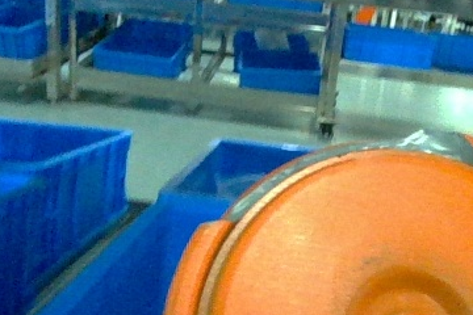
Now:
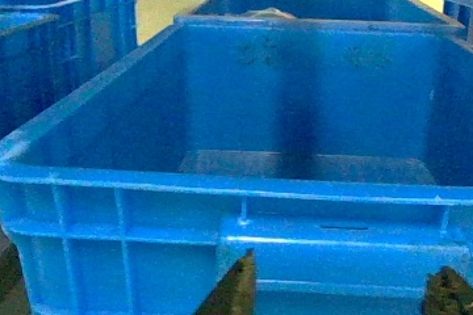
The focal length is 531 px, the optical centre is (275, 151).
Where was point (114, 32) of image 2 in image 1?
[102, 182]
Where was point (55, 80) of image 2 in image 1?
[30, 245]
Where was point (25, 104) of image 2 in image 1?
out of view
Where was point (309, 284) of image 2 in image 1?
out of view
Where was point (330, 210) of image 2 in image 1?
out of view
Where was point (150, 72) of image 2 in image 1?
[123, 271]
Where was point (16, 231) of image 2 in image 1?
out of view
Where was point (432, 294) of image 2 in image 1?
on the gripper
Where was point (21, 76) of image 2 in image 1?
out of view
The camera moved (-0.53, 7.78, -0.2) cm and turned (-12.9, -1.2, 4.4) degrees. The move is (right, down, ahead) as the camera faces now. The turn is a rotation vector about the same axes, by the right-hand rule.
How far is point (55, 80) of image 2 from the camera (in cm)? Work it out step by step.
Match in image 1: (30, 245)
Lens distortion: small
Corrected for the turn = (30, 245) rotated by (12.9, 1.2, -4.4) degrees = (51, 142)
Parallax in y = 142 - 80 = 62 px
Pixels from centre = 142 - 151 = -9 px
Depth = (focal length * move down - pixels from centre * move ahead) / parallax = (531 * 7.78 - (-9) * (-0.2)) / 62 = (4131.18 - 1.8) / 62 = 4129.38 / 62 = 66.6 cm
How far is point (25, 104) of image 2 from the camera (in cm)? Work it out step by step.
Match in image 1: out of view, so can't triangulate
Estimated depth ≈ 57.7 cm
